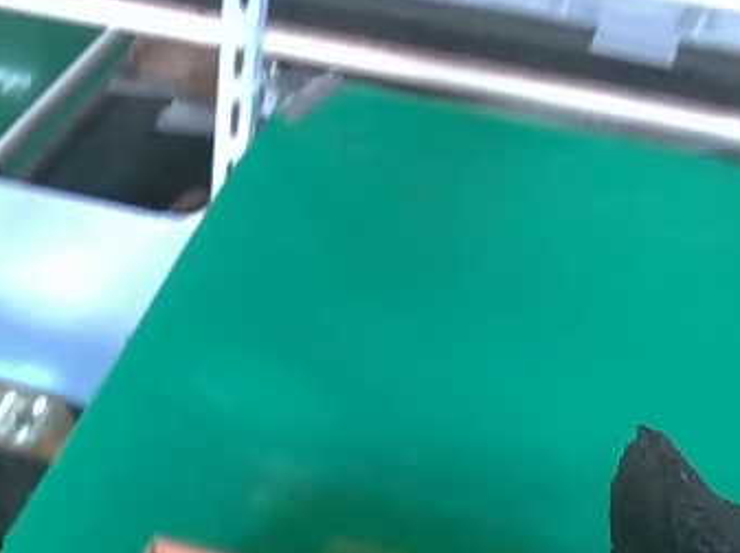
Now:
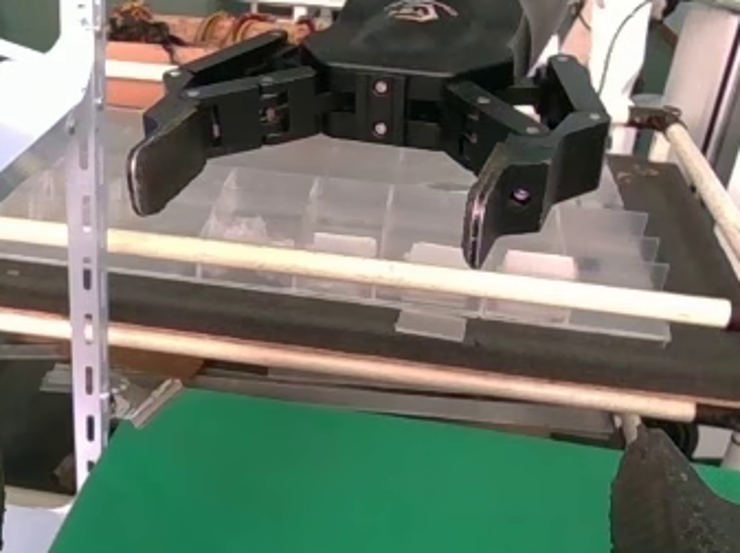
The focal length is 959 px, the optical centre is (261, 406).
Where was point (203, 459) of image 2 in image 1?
[368, 159]
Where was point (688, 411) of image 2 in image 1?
out of view
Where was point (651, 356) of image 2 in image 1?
out of view
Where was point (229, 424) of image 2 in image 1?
[399, 124]
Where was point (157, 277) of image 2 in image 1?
out of view
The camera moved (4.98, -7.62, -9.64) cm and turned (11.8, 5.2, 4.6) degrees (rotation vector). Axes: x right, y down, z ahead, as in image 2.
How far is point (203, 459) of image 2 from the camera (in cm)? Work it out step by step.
Same point in image 1: (368, 159)
Lens distortion: small
Corrected for the turn = (368, 159) rotated by (-11.8, -5.2, -4.6) degrees = (267, 358)
Shift in y = 358 − 459 = -101 px
Pixels from centre = 358 − 406 = -48 px
Depth = (focal length × move down − pixels from centre × move ahead) / shift = (959 × (-7.62) − (-48) × (-9.64)) / (-101) = (-7307.58 − 462.72) / (-101) = -7770.3 / (-101) = 76.9 cm
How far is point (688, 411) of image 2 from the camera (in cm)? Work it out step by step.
Same point in image 1: out of view, so can't triangulate
Depth ≈ 96.3 cm
